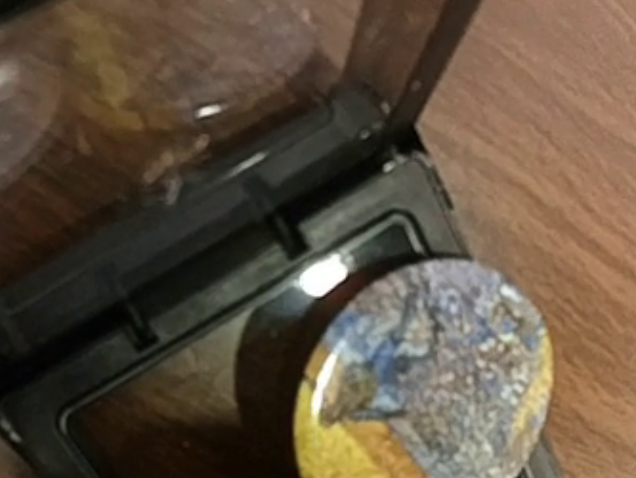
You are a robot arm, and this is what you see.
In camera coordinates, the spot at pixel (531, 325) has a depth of 0.09 m.
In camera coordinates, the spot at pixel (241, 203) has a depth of 0.09 m.
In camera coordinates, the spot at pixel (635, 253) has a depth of 0.12 m.
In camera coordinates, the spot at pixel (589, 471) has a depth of 0.12 m.
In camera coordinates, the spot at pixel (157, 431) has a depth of 0.09 m.
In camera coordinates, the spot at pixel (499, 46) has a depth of 0.10 m.
